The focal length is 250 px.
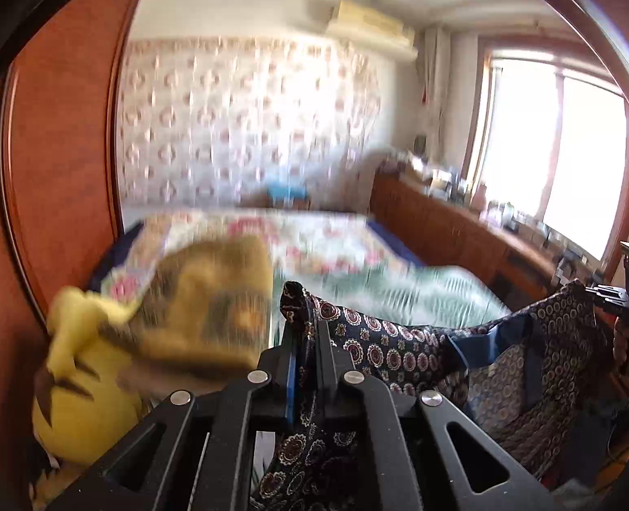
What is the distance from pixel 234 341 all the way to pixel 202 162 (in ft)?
6.317

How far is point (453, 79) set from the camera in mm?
1585

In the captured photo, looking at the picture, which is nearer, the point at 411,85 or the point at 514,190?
the point at 514,190

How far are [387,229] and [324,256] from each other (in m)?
1.284

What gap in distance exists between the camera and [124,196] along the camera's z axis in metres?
1.657

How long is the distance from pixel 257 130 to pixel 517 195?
2.068 metres

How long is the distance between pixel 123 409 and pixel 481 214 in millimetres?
1906

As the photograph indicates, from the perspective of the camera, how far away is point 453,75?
5.135ft

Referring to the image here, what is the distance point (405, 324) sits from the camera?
38.7 cm

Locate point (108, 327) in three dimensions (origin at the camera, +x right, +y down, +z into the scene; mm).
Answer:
(-232, 78, 204)

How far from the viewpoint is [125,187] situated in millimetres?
1624

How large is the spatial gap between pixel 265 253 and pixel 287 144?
175.8 centimetres

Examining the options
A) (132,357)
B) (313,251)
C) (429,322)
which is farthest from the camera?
(313,251)

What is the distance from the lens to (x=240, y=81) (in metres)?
1.555

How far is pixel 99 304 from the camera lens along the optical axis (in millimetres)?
371

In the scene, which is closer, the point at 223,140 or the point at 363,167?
the point at 223,140

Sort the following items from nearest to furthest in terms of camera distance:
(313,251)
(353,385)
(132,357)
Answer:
(353,385)
(132,357)
(313,251)

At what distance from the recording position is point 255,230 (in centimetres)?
124.0

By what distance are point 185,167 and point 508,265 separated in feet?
7.734

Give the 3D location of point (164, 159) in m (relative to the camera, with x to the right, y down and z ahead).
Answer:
(-1.190, -0.787, 1.659)

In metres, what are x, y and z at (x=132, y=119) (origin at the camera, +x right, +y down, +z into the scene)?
(-1.432, -1.115, 1.391)

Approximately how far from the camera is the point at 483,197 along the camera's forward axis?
1.468m

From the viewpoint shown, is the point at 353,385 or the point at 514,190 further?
the point at 514,190
